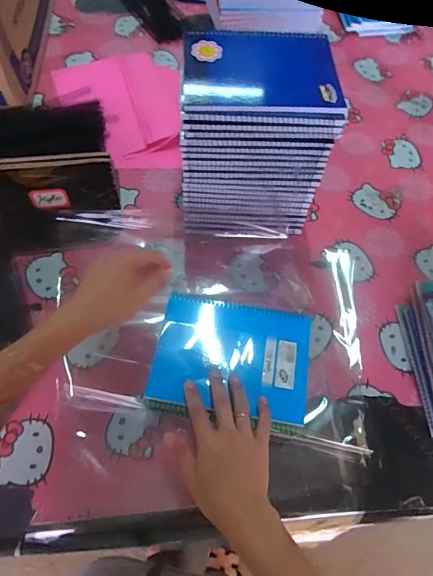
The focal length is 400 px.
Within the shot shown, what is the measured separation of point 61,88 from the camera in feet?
2.687

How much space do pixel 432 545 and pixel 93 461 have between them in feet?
4.139

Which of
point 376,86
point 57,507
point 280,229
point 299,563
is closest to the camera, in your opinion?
point 299,563

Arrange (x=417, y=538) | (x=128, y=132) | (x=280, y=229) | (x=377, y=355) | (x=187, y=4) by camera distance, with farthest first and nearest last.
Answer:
(x=417, y=538)
(x=187, y=4)
(x=128, y=132)
(x=280, y=229)
(x=377, y=355)

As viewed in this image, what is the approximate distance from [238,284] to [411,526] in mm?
1147

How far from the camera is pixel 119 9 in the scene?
3.212ft

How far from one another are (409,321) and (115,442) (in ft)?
1.511

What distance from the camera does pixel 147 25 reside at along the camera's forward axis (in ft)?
3.092

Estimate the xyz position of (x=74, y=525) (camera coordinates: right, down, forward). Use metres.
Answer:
(-0.171, 0.287, 0.478)

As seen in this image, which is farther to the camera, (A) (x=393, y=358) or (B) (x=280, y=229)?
(B) (x=280, y=229)

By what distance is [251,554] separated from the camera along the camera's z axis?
0.382 m

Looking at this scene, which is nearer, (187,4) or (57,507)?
(57,507)

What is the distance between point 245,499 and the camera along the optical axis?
15.92 inches

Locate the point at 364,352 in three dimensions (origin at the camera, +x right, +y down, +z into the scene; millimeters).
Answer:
(222, 97, 593)

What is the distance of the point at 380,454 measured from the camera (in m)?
0.532

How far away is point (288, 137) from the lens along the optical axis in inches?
20.24

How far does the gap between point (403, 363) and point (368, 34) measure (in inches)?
32.53

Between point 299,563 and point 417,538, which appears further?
point 417,538

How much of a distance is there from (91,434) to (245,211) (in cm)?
39.7

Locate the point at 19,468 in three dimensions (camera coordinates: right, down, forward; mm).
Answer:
(-249, 228, 501)

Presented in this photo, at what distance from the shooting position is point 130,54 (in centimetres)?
89.5

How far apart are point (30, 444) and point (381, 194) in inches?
27.70

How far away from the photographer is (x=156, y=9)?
0.968 metres
